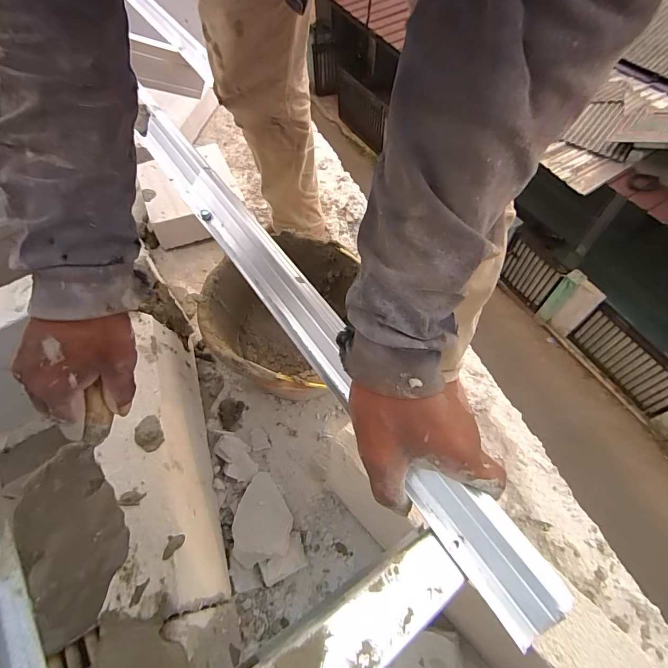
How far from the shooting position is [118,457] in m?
0.430

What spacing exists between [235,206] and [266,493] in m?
0.411

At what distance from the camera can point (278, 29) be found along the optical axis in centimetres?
45.7

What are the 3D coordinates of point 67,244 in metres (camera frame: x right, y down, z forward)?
(-0.171, -0.057, 0.254)

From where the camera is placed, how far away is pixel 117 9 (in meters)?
0.260

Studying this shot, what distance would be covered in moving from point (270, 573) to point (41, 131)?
547mm

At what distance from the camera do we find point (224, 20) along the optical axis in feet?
1.458

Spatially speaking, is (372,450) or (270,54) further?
(270,54)

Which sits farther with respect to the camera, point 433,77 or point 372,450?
point 372,450

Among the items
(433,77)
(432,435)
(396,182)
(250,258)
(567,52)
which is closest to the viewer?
(567,52)

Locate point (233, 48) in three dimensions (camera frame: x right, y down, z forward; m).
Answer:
(-0.119, -0.338, 0.467)

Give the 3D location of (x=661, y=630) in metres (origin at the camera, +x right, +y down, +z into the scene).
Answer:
(0.434, 0.392, 0.512)

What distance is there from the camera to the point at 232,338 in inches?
26.74

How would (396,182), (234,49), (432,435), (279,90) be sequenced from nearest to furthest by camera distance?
(396,182) → (432,435) → (234,49) → (279,90)

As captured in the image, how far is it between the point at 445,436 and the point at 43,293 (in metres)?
0.279

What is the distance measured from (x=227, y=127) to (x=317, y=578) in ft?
3.812

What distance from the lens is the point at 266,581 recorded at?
53.6 centimetres

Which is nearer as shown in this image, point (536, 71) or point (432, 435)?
point (536, 71)

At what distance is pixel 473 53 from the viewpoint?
0.162m

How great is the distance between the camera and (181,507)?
1.418 feet

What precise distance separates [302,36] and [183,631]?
2.187 ft

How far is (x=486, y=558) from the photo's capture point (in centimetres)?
23.5

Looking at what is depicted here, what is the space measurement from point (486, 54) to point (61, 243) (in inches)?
10.26
